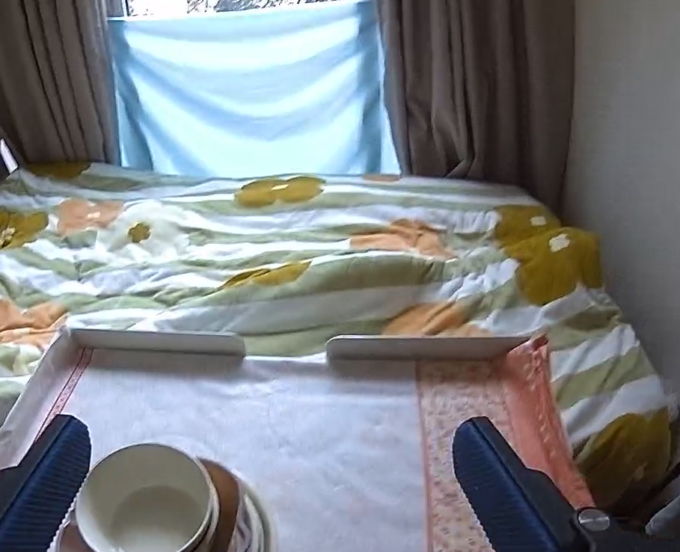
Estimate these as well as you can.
From where this photo was taken, how far away is the point at column 161, row 113? Reply in plain English.
Answer: It's 1495 millimetres away.
the depth at the point at column 135, row 131? Reply in plain English.
Answer: That's 1535 millimetres.
Where along the depth axis is the point at column 208, row 215, counting from the camera? Reply in plain English.
Answer: It's roughly 1181 millimetres from the lens.
Could you tell me how far apart the point at column 161, row 113 and the point at column 208, row 215 really are? Reply in plain English.
Answer: Around 603 millimetres, point to point.
From where this photo was taken, how far away is the point at column 361, row 427? Reply in plain English.
Answer: That's 467 millimetres.
